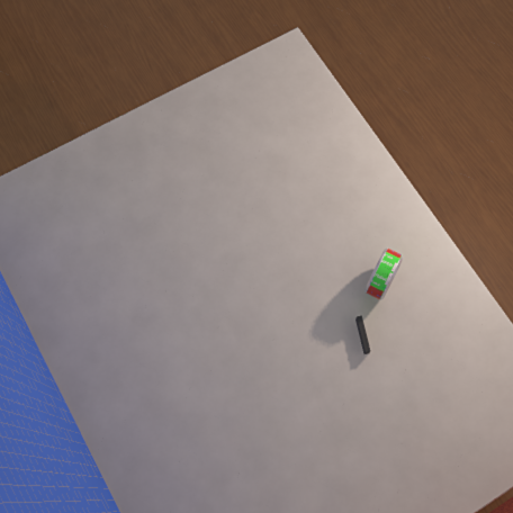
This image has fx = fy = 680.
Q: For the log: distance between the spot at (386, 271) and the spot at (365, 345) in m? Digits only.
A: 0.13
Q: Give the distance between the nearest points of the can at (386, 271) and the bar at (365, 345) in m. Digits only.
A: 0.04
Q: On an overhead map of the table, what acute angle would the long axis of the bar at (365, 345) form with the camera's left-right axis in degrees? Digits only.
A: 79
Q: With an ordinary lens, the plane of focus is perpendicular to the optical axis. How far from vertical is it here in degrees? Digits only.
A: 70
